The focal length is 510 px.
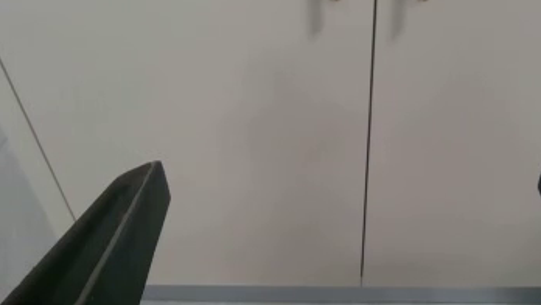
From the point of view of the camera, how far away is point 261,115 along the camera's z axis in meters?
0.617

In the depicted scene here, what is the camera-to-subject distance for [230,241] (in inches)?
29.83

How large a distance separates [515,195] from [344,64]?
30.1 cm

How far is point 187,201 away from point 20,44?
27.1cm

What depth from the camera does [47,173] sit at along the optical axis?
2.322ft

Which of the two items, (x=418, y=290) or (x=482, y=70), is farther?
(x=418, y=290)

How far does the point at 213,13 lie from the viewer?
1.796 feet

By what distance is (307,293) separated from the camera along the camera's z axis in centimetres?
86.5

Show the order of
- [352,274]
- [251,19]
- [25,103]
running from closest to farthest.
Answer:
[251,19]
[25,103]
[352,274]

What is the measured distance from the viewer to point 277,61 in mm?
573

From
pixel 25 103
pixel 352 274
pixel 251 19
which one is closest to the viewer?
pixel 251 19

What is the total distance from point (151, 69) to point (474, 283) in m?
0.579

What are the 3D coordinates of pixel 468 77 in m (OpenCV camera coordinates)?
(0.221, -0.084, 0.554)

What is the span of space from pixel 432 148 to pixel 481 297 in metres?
0.388

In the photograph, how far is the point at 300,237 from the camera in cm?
74.2

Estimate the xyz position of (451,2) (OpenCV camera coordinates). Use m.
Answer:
(0.183, -0.150, 0.508)

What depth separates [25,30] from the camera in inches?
22.91

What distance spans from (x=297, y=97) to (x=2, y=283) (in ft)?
1.431

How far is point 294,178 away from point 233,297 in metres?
0.343

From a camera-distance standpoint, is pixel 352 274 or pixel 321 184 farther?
pixel 352 274

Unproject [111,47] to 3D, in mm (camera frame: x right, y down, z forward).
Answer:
(-171, -113, 584)

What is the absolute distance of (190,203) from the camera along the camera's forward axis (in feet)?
2.348

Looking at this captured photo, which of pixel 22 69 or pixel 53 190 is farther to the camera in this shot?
pixel 53 190
